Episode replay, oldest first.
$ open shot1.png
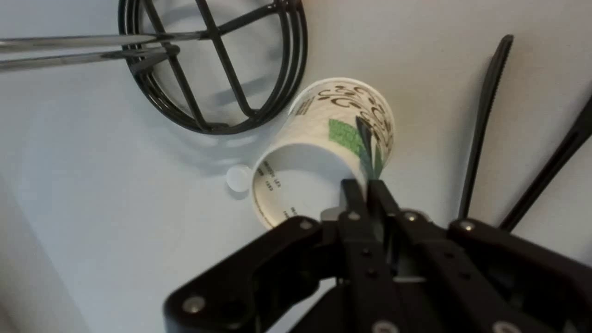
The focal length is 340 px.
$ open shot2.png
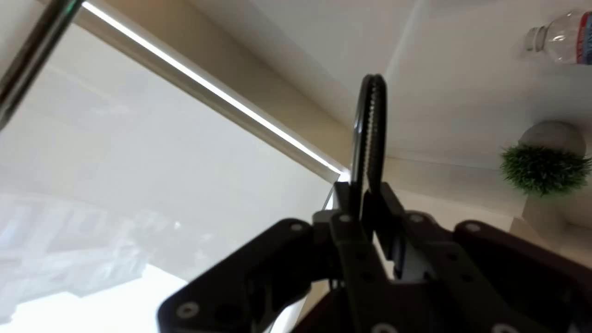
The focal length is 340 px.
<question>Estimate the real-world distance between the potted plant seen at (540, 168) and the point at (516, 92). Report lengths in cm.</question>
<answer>About 12.4 centimeters.</answer>
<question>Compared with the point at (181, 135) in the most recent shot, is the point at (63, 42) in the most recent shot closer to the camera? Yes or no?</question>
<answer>Yes.</answer>
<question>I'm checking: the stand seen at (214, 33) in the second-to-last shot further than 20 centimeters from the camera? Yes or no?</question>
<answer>Yes.</answer>
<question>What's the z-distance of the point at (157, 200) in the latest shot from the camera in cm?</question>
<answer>About 84.4 centimeters.</answer>
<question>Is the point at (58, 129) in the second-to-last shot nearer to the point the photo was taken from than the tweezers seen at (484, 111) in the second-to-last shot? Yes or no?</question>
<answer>No.</answer>
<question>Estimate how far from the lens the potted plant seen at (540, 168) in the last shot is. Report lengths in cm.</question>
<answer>About 48.9 centimeters.</answer>
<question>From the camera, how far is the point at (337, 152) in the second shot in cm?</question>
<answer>About 100.5 centimeters.</answer>
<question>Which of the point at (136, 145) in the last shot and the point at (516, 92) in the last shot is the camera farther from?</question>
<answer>The point at (136, 145) in the last shot.</answer>
